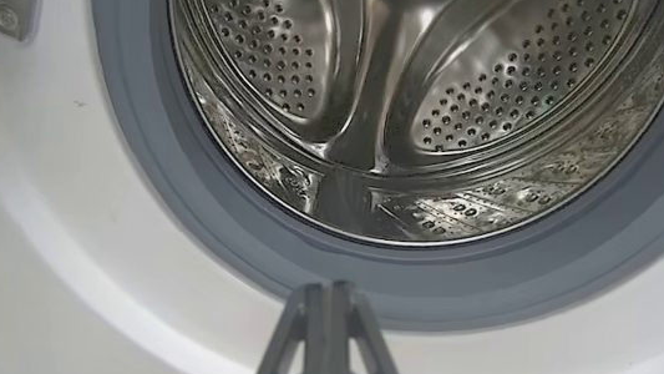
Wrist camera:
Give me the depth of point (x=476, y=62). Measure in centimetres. 70.8 centimetres, roughly.
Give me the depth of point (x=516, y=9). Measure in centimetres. 67.6 centimetres, roughly.
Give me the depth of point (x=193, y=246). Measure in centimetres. 38.6 centimetres, roughly.
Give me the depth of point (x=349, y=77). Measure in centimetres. 73.3 centimetres, roughly.
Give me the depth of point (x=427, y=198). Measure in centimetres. 73.4 centimetres, roughly.
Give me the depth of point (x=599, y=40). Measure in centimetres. 68.8 centimetres, roughly.
